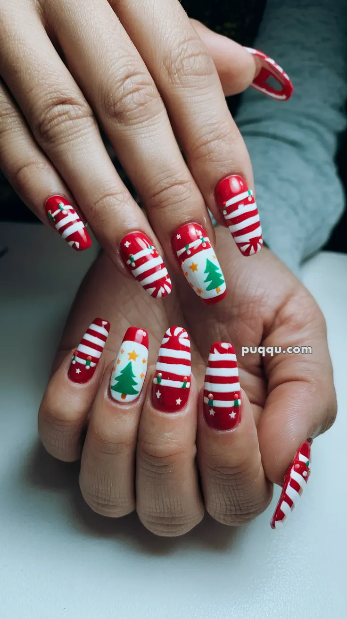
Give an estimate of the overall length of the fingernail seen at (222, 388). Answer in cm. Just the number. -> 2.2
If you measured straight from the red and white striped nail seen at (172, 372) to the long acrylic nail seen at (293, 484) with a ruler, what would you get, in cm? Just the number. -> 4.2
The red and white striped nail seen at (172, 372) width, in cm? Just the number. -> 0.9
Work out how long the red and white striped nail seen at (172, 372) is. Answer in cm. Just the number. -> 2.2
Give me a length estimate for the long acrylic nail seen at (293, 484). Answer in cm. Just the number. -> 2.3
